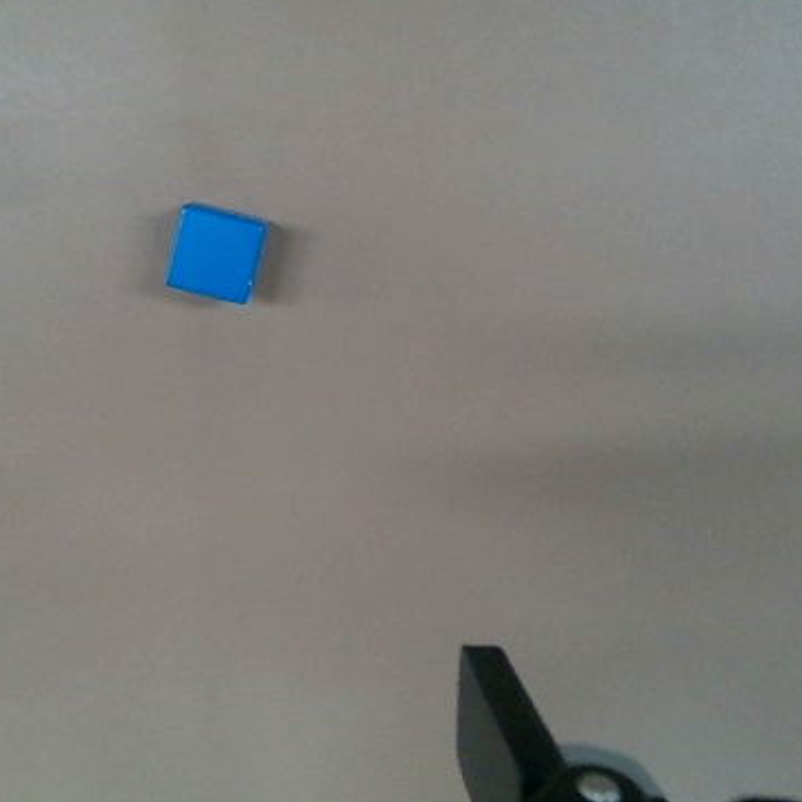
**In this image, is the blue block @ 218,244 narrower than 30 millimetres?**
No.

**Find the distance between the blue block @ 218,244 and the camera. Give it in mm.**
497 millimetres.

